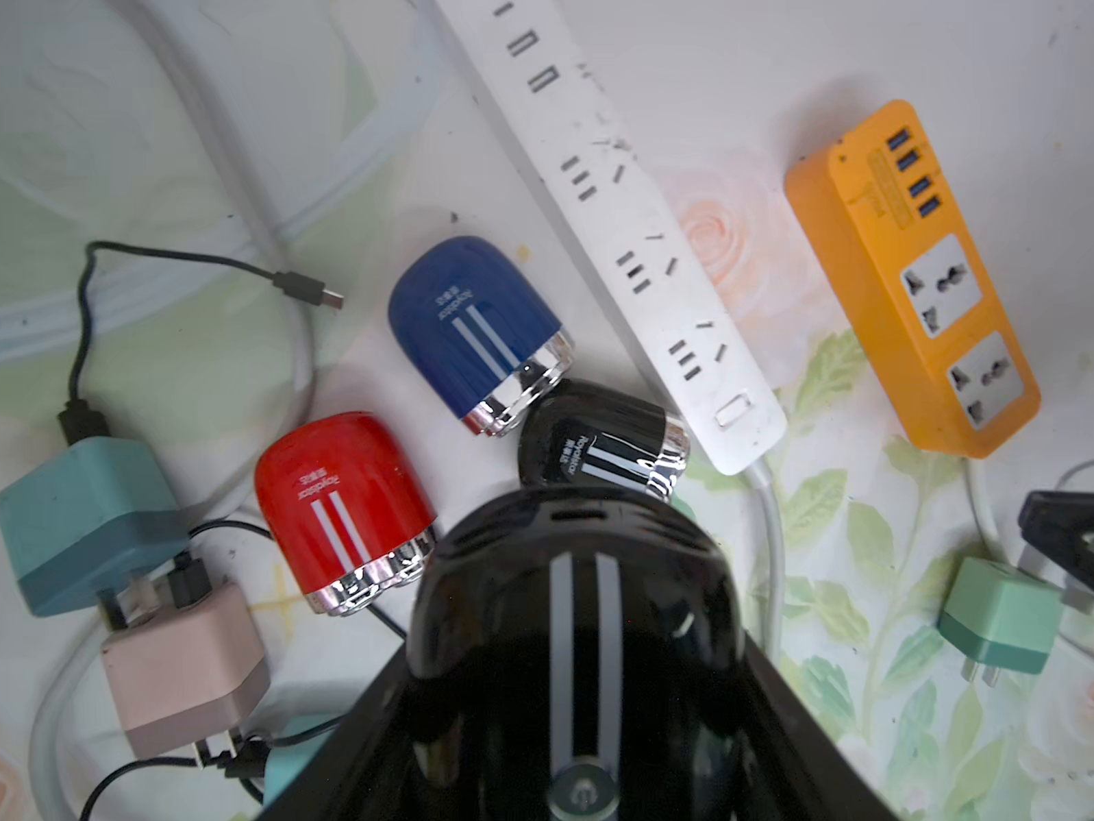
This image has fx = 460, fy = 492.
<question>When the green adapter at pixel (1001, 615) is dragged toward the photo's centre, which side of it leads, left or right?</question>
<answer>left</answer>
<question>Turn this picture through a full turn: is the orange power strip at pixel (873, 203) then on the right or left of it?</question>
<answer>right</answer>
